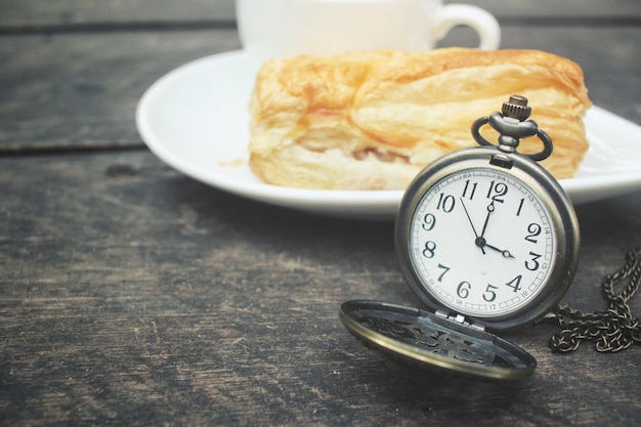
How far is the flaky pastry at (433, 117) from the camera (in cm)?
42.2
